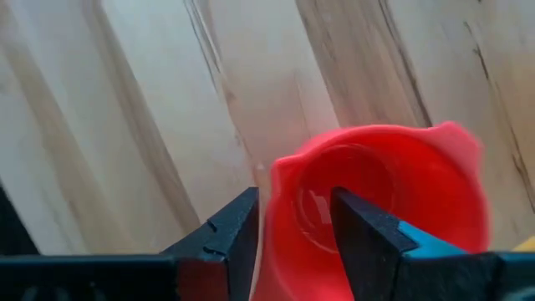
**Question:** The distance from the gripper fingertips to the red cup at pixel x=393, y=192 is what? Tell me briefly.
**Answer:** roughly 2.2 in

